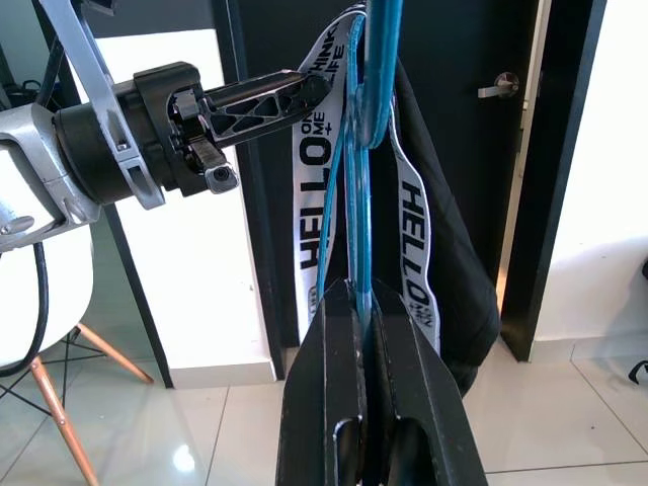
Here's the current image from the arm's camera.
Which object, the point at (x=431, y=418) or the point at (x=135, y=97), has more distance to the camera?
The point at (x=135, y=97) is deeper.
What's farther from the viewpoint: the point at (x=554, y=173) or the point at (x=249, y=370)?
The point at (x=249, y=370) sits farther back.
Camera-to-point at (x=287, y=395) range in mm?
The depth is 70 mm.
